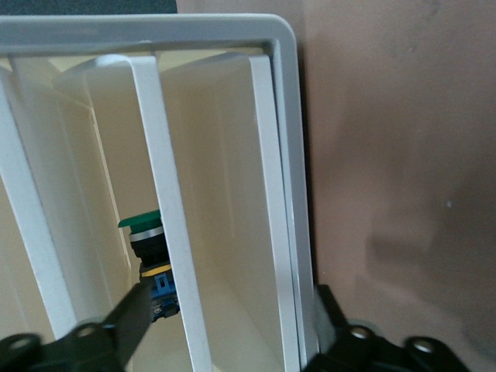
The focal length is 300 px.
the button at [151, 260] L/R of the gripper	left
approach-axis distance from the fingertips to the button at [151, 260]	53 millimetres
